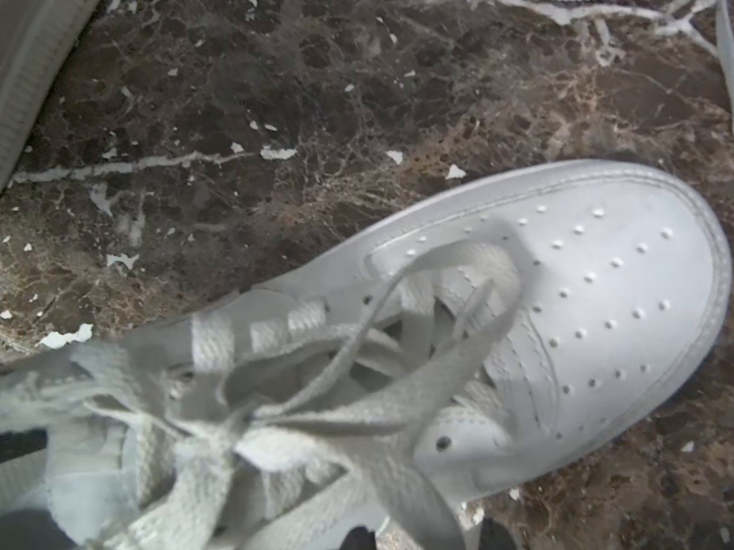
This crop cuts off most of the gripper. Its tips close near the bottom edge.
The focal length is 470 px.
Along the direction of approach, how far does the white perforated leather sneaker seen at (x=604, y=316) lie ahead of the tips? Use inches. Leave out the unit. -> 2.5
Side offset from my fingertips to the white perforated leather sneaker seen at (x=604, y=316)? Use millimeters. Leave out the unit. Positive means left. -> -57
